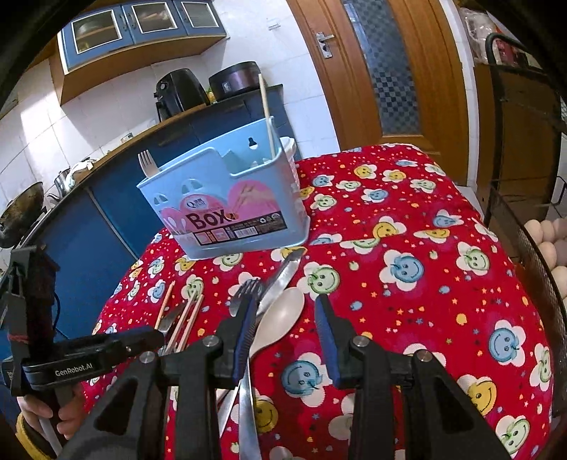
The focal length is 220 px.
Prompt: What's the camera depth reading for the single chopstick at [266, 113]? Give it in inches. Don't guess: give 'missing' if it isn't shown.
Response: 8.0 in

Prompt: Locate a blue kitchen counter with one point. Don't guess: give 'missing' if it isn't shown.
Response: [117, 197]

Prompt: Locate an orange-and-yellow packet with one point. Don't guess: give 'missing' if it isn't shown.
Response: missing

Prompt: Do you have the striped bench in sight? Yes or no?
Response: no

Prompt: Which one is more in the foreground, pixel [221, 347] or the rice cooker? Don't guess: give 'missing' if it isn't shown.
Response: pixel [221, 347]

